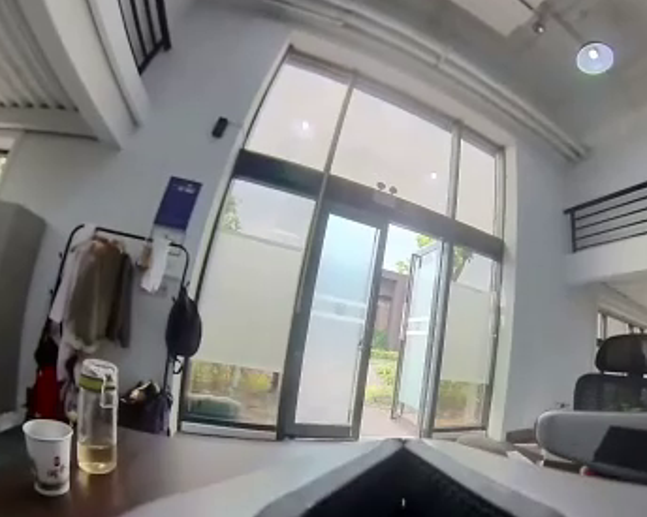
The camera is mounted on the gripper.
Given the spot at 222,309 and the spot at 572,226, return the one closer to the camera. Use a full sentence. For the spot at 222,309 versus the spot at 572,226, closer to the camera is the spot at 222,309.
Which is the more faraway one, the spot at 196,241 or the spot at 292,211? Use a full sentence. Comparing the spot at 292,211 and the spot at 196,241, the more distant object is the spot at 292,211.
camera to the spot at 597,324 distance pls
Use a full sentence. The spot at 597,324 lies at roughly 10.6 ft from the camera.
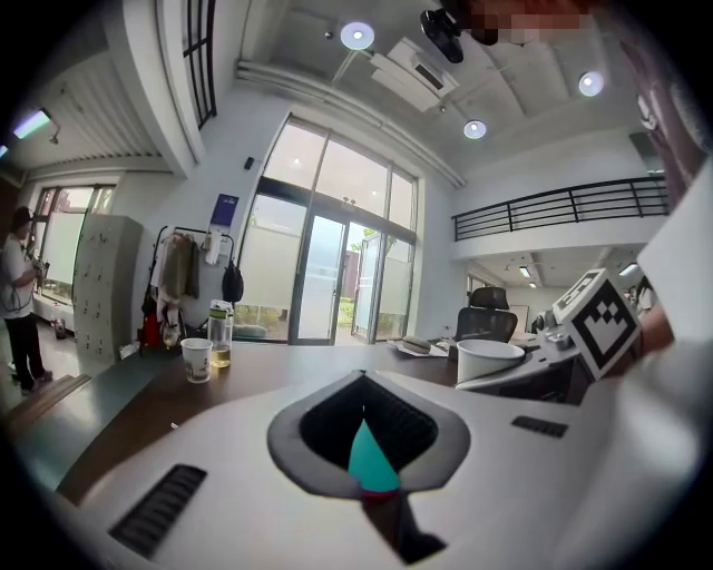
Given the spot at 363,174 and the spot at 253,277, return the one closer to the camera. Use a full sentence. For the spot at 363,174 versus the spot at 253,277, closer to the camera is the spot at 253,277.
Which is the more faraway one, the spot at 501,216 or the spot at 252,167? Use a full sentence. Comparing the spot at 252,167 and the spot at 501,216, the more distant object is the spot at 501,216.
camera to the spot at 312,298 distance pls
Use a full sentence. The spot at 312,298 lies at roughly 9.3 ft from the camera.
